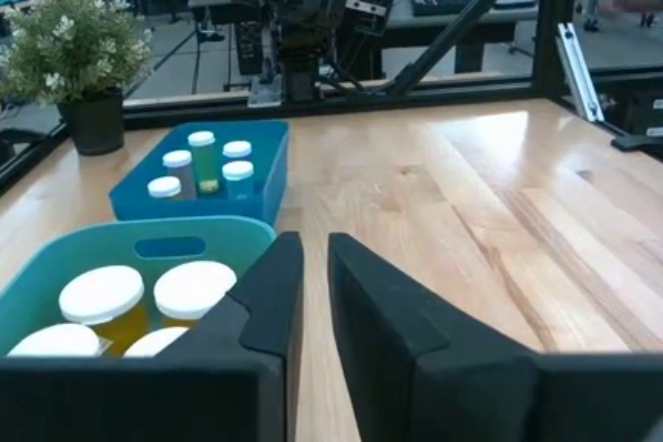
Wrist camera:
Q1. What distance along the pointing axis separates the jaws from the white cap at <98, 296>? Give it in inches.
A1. About 5.1 in.

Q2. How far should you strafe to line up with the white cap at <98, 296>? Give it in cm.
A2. Left: 10.3 cm.

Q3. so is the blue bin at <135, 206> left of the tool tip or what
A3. Yes.

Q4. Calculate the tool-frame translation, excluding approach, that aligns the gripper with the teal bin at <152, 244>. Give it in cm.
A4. Left: 8.9 cm and down: 10.2 cm.

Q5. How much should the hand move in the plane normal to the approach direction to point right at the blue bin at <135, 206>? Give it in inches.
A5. Left: 4.5 in and down: 4.0 in.

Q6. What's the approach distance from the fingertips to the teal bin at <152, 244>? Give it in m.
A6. About 0.194 m.

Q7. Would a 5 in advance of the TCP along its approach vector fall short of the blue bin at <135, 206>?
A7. Yes.

